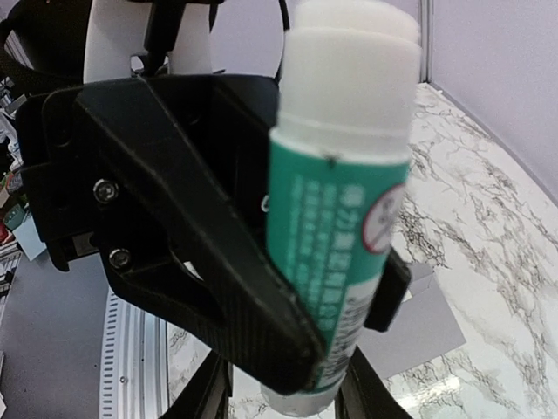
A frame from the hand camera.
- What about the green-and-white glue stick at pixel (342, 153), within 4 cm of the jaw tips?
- Nope
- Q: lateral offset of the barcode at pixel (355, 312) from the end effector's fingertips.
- Right by 11 mm
